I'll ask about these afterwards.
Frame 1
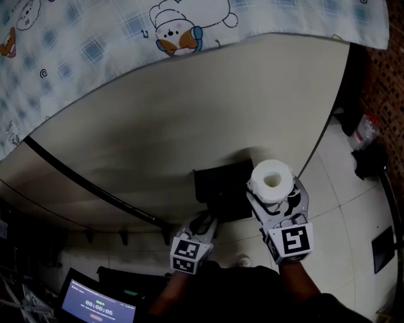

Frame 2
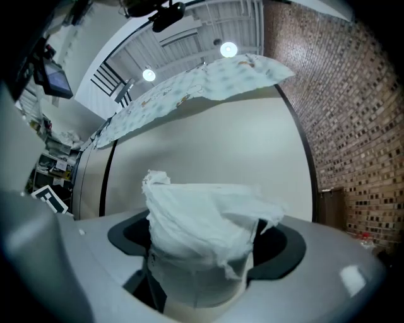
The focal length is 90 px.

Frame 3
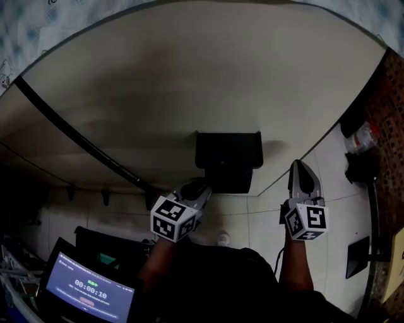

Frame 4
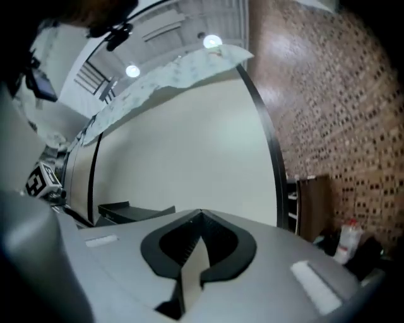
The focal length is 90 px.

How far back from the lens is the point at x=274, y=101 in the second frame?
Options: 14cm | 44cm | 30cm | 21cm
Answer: 21cm
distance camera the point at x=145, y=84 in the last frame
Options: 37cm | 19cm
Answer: 37cm
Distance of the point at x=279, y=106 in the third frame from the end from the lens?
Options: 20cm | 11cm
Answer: 20cm
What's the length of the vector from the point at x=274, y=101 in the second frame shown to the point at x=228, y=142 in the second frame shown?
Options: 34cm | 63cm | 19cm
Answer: 19cm
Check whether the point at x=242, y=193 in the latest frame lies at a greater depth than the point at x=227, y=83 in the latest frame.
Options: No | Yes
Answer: No
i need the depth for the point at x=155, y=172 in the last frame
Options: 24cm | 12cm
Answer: 24cm
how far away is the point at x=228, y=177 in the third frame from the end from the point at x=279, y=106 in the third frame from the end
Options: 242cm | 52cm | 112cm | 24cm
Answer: 24cm
